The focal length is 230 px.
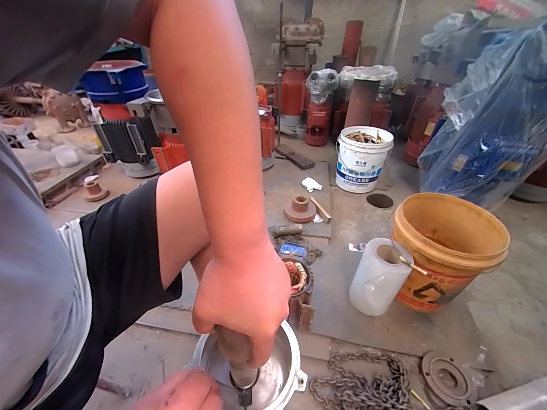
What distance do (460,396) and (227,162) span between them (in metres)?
0.884

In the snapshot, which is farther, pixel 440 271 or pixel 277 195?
pixel 277 195

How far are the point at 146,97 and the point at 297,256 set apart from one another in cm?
98.8

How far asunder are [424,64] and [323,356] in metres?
1.804

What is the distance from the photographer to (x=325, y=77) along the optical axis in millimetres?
1440

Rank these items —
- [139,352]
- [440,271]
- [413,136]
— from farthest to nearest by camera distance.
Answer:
[413,136] > [139,352] > [440,271]

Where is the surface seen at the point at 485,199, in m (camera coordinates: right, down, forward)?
(0.994, -0.027, 1.080)

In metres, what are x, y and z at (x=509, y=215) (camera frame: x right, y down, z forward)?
(1.204, 0.055, 1.177)

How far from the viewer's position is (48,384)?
10.91 inches

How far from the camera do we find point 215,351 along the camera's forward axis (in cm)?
39.6

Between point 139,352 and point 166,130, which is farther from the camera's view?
point 166,130

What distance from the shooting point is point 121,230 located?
0.421 metres

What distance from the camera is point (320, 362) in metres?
0.697

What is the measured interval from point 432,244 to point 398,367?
1.227 ft

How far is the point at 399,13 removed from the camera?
1695 mm

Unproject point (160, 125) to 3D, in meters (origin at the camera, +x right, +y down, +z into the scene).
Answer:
(-0.551, -0.386, 1.122)

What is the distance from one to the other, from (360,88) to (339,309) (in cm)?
118.3

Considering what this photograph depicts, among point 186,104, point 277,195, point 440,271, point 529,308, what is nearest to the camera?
point 186,104

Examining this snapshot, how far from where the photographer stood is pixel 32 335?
0.243 m

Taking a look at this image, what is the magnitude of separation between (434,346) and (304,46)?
180.1 cm

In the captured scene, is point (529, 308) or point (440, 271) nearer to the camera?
point (440, 271)

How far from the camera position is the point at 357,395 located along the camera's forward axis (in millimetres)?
611

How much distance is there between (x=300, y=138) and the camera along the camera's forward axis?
193.2 centimetres
